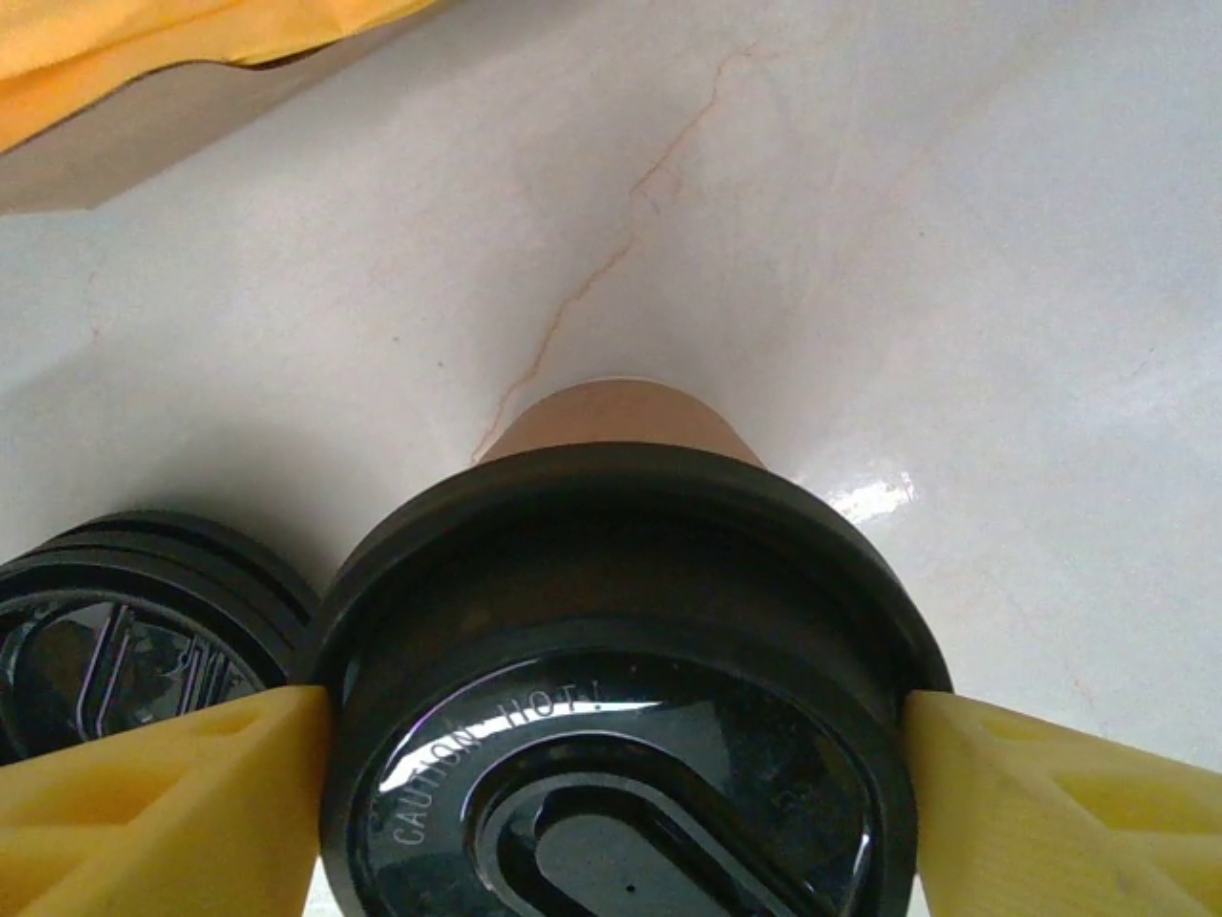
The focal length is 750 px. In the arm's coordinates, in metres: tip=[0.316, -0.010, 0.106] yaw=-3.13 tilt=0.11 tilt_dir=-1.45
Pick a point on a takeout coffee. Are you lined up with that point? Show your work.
Takeout coffee: pixel (611, 631)
Going straight down, the gripper lands at: (618, 726)
Gap right in the image ≈ -0.001 m
Gap up in the image ≈ 0.023 m
Image right, in the arm's axes = (cos(yaw), sin(yaw)) = (cos(-3.13), sin(-3.13)) = (-1.000, -0.012)
Image up, in the arm's axes = (-sin(yaw), cos(yaw)) = (0.012, -1.000)
Move = gap right * image right + gap up * image up = -0.001 * (-1.000, -0.012) + 0.023 * (0.012, -1.000) = (0.001, -0.023) m
Target = tip + move = (0.316, -0.010) + (0.001, -0.023) = (0.317, -0.033) m
Length of the move = sqrt(0.001^2 + (-0.023)^2) = 0.023 m
Lined up (within 0.02 m)? 0.023 >= 0.02, so no
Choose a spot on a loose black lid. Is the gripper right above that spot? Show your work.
Loose black lid: pixel (115, 640)
Going straight down, the gripper lands at: (618, 726)
Gap right in the image ≈ -0.112 m
Gap up in the image ≈ -0.033 m, after correcting for the viewing angle (in raw pixels, the point is above the landing spot)
Image right, in the arm's axes = (cos(yaw), sin(yaw)) = (cos(-3.13), sin(-3.13)) = (-1.000, -0.012)
Image up, in the arm's axes = (-sin(yaw), cos(yaw)) = (0.012, -1.000)
Move = gap right * image right + gap up * image up = -0.112 * (-1.000, -0.012) + (-0.033) * (0.012, -1.000) = (0.112, 0.034) m
Target = tip + move = (0.316, -0.010) + (0.112, 0.034) = (0.428, 0.024) m
Length of the move = sqrt(0.112^2 + 0.034^2) = 0.117 m
Lined up (within 0.02 m)? 0.117 >= 0.02, so no
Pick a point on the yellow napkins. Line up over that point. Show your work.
Yellow napkins: pixel (153, 46)
Going straight down, the gripper lands at: (618, 726)
Gap right in the image ≈ -0.068 m
Gap up in the image ≈ 0.083 m
Image right, in the arm's axes = (cos(yaw), sin(yaw)) = (cos(-3.13), sin(-3.13)) = (-1.000, -0.012)
Image up, in the arm's axes = (-sin(yaw), cos(yaw)) = (0.012, -1.000)
Move = gap right * image right + gap up * image up = -0.068 * (-1.000, -0.012) + 0.083 * (0.012, -1.000) = (0.069, -0.082) m
Target = tip + move = (0.316, -0.010) + (0.069, -0.082) = (0.385, -0.092) m
Length of the move = sqrt(0.069^2 + (-0.082)^2) = 0.107 m
Lined up already (within 0.02 m)? 0.107 >= 0.02, so no
